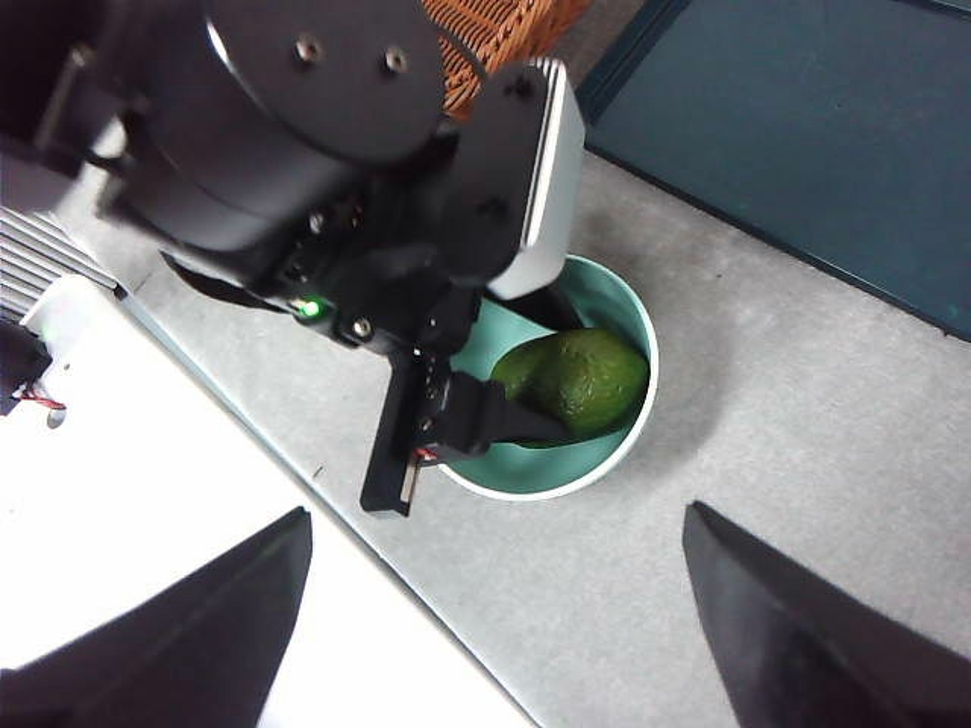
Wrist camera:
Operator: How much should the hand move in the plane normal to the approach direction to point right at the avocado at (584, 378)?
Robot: In the gripper's own frame, pointing the fingers straight at the avocado at (584, 378) calls for a shift of 3.9 cm to the right and 4.6 cm down.
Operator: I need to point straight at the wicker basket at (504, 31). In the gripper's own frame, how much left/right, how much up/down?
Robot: It's 0.4 cm to the right and 10.5 cm up.
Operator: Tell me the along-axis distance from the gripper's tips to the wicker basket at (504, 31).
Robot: About 31.2 cm.
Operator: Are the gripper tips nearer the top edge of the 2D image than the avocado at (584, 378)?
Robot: No.
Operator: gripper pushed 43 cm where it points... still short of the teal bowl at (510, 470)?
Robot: No
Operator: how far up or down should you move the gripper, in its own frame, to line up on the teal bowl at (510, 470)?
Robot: The gripper's vertical error to the teal bowl at (510, 470), expressed in its own frame, is 9.7 cm down.
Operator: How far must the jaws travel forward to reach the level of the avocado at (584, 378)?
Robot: Looks like 18.0 cm.
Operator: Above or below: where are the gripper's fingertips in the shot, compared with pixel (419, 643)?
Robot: The gripper's fingertips appear above pixel (419, 643) in the shot.
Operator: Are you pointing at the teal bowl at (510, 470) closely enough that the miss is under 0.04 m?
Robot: No
